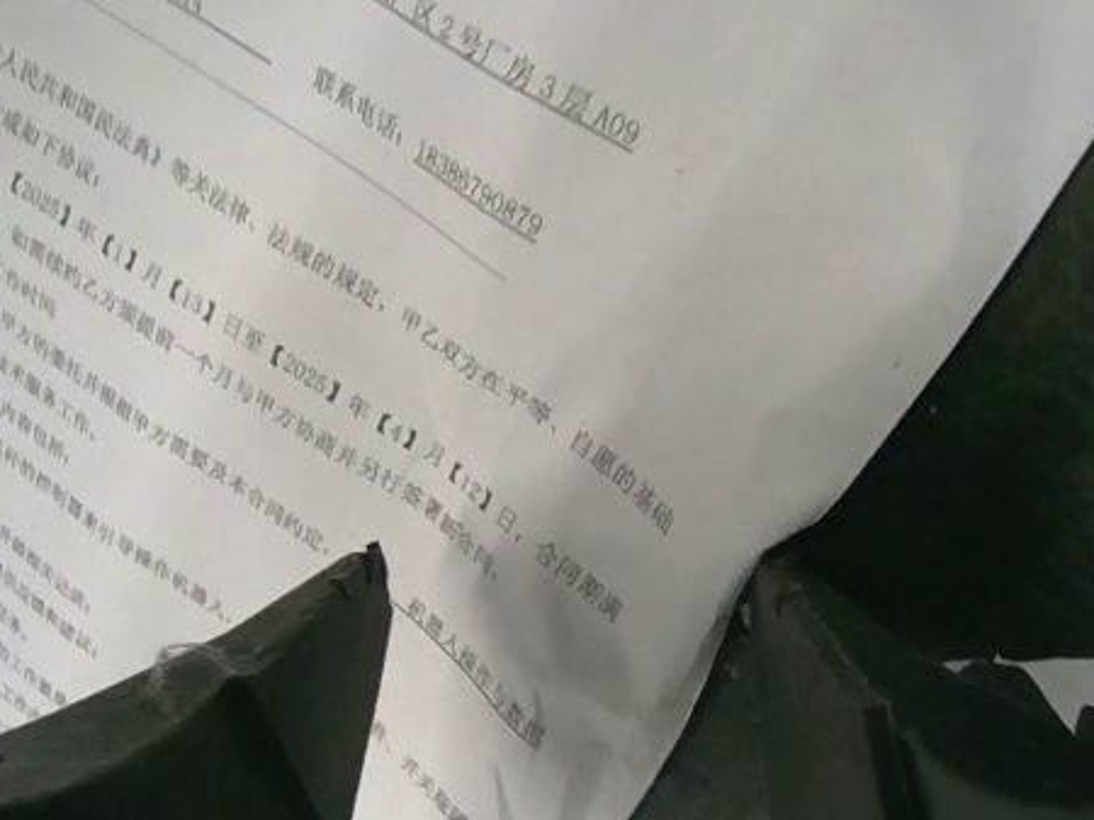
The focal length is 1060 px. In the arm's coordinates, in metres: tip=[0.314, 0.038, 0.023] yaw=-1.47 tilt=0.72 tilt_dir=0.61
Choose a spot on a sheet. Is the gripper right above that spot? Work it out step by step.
Sheet: pixel (431, 210)
Spot straight below the gripper: (598, 554)
Error right in the image ≈ -0.026 m
Error up in the image ≈ 0.051 m
Image right, in the arm's axes = (cos(yaw), sin(yaw)) = (cos(-1.47), sin(-1.47)) = (0.101, -0.995)
Image up, in the arm's axes = (-sin(yaw), cos(yaw)) = (0.995, 0.101)
Move = error right × image right + error up × image up = -0.026 × (0.101, -0.995) + 0.051 × (0.995, 0.101) = (0.048, 0.031) m
New position = tip + move = (0.314, 0.038) + (0.048, 0.031) = (0.362, 0.069) m
Distance to move = √(0.048² + 0.031²) = 0.057 m
Lined up (within 0.02 m)? 0.057 ≥ 0.02, so no
